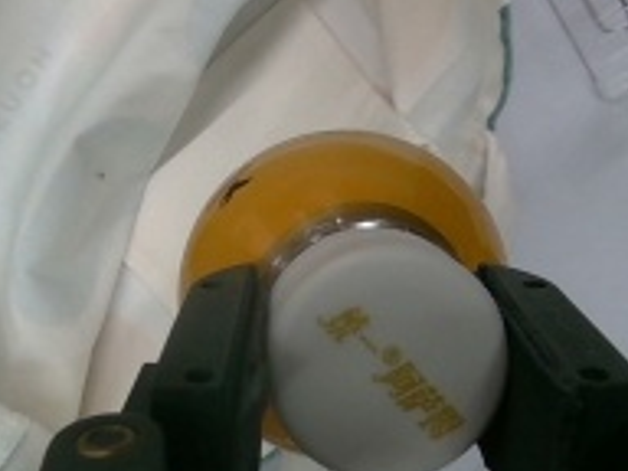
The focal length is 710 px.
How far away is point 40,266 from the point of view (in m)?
0.318

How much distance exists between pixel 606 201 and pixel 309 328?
0.321 m

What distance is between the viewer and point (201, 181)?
0.363 meters

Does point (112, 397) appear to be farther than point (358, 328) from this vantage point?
Yes

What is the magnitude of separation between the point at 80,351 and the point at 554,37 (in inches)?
11.12

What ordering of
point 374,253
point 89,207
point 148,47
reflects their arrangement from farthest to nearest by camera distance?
1. point 89,207
2. point 148,47
3. point 374,253

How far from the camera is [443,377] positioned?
0.295 ft

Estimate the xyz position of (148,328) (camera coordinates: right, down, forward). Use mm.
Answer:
(-87, 49, 369)

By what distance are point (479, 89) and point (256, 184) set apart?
16.2 cm

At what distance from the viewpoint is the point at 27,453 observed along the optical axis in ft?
0.992

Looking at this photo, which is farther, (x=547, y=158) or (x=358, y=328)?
(x=547, y=158)

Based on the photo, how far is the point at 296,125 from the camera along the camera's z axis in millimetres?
361

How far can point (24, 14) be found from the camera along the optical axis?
305 millimetres

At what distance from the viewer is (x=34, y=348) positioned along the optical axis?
33.0 cm

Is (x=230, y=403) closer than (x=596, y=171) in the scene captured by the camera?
Yes

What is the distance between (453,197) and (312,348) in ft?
0.171

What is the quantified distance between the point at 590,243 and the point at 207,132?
0.206 m

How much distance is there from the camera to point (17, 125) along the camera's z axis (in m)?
0.323

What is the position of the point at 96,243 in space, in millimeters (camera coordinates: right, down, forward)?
(-106, 4, 344)

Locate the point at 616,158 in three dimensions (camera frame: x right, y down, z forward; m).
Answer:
(0.155, -0.039, 0.369)

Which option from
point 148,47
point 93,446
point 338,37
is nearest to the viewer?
point 93,446

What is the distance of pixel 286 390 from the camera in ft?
0.297

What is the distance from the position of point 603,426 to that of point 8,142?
1.014 feet
